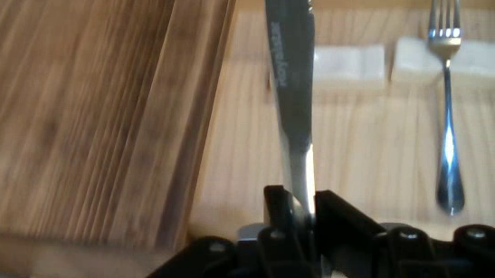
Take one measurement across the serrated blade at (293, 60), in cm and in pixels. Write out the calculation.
Actual size ≈ 1.2 cm
Edge pixels: (272, 62), (313, 59)
Size in the image = √((313 − 272)² + (62 − 59)²) = 41 px
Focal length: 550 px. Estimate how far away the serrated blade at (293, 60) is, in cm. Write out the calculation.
Depth = focal length × actual size ÷ size in the image = 550 × 1.2 ÷ 41 = 16.1 cm
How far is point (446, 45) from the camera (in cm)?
49.7
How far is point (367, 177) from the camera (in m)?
0.476
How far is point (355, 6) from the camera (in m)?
0.570
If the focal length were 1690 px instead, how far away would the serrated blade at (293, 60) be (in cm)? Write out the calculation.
Depth = focal length × actual size ÷ size in the image = 1690 × 1.2 ÷ 41 = 49.5 cm
